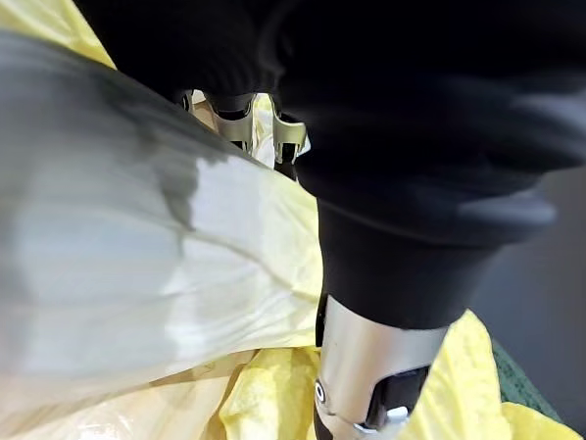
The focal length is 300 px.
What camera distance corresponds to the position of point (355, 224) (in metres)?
0.07

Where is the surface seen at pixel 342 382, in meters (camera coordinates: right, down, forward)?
(0.013, 0.044, 0.077)

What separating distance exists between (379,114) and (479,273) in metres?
0.04

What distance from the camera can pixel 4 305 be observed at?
0.342 ft

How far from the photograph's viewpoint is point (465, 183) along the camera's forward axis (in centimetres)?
5.4

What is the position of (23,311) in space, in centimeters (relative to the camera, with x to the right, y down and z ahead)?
(-10.2, 3.5, 11.2)

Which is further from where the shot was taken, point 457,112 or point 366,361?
point 366,361

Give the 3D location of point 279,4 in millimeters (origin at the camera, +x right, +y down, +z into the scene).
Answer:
(-2, -39, 55)

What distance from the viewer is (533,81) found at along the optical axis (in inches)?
1.85

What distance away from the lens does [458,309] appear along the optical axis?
0.07m

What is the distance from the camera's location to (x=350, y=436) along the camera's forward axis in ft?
0.26

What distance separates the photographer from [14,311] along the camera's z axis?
105mm

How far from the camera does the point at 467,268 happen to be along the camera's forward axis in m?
0.06

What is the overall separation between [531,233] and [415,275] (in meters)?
0.03

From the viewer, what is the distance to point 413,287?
0.06 metres

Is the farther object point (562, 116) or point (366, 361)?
point (366, 361)

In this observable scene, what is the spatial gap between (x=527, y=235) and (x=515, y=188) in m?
0.01

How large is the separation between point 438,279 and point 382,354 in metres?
0.02

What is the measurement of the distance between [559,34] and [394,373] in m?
0.07
